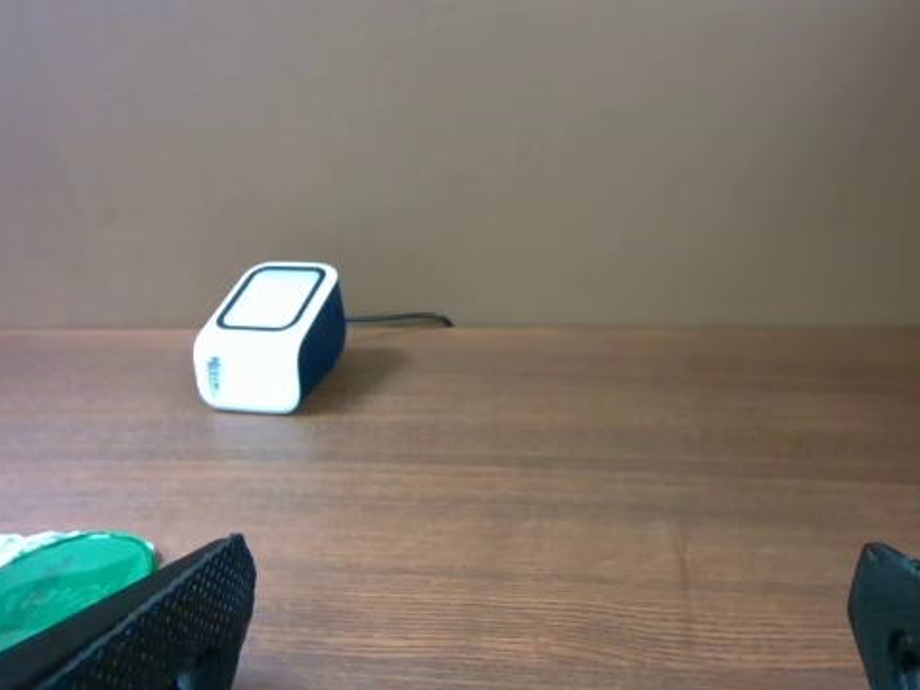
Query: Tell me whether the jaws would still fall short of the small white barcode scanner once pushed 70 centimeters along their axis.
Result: no
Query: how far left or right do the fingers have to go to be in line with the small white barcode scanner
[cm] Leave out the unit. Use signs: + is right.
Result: -21.9
